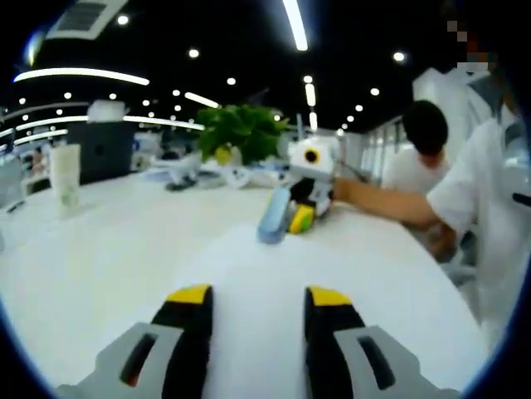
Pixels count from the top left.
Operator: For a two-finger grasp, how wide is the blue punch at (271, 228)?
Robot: Roughly 2.4cm.
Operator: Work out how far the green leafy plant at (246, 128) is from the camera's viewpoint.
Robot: I'd say 45.6cm.
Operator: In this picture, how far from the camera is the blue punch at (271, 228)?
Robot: It's 18.9cm away.
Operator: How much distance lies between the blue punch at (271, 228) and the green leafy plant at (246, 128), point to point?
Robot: About 36.2cm apart.
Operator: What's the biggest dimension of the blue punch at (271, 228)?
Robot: Around 6.9cm long.
